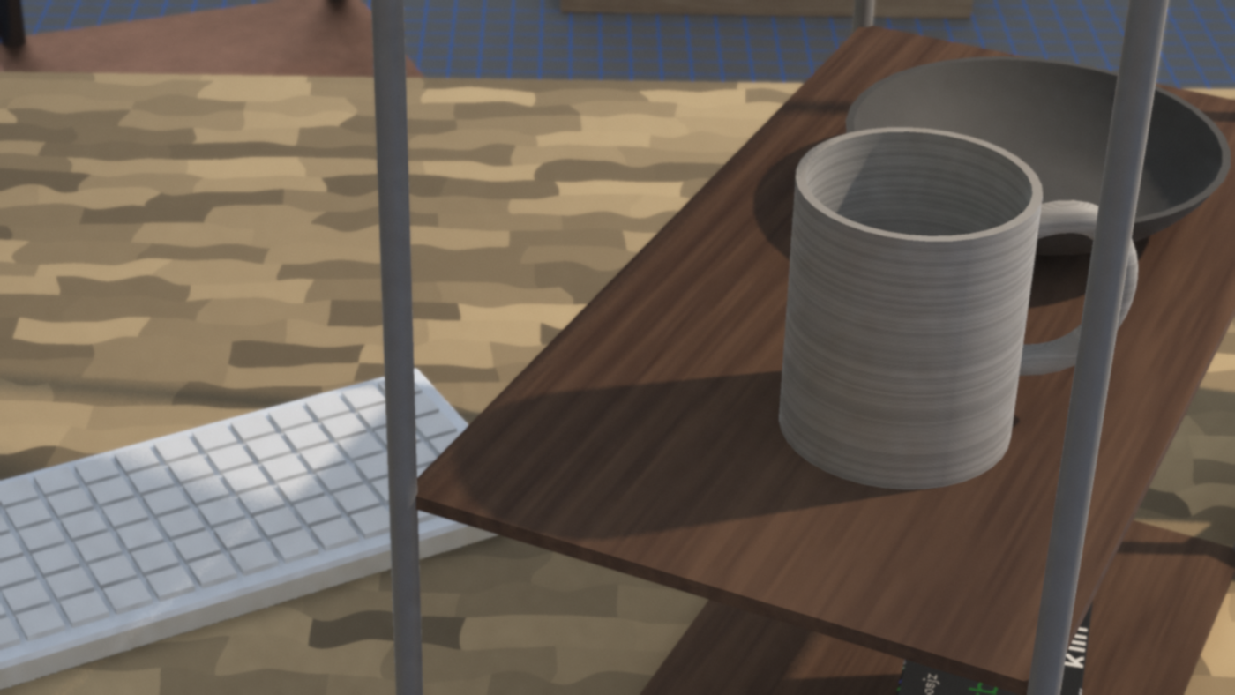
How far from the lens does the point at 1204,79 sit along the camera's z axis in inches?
146.74

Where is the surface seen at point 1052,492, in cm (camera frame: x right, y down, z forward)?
(13.3, 4.4, 71.2)

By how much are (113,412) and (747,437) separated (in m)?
0.494

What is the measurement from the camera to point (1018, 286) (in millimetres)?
691

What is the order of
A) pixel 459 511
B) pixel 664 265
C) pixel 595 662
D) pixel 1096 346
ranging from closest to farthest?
pixel 1096 346, pixel 459 511, pixel 664 265, pixel 595 662

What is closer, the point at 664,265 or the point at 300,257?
the point at 664,265

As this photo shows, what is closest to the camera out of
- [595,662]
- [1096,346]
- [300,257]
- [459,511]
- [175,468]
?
[1096,346]

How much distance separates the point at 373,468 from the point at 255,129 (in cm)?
39.5

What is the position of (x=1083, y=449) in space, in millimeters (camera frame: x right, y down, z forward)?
(117, 26, 587)

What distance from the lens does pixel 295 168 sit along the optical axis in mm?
1361

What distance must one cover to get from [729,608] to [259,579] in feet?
0.665

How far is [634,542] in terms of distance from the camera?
0.685 m

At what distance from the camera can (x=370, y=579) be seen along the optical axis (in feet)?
3.373

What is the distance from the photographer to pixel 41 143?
1.381 meters

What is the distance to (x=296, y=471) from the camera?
106.8cm

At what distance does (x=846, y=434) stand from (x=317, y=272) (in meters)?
0.600

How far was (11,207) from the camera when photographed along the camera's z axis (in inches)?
51.66

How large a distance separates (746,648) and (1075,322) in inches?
9.91

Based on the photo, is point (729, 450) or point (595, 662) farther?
point (595, 662)

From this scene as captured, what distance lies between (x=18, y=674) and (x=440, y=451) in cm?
22.4

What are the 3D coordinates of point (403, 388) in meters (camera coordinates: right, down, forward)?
(-0.062, 0.012, 0.680)

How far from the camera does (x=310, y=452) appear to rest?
42.55 inches

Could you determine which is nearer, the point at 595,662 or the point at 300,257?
the point at 595,662
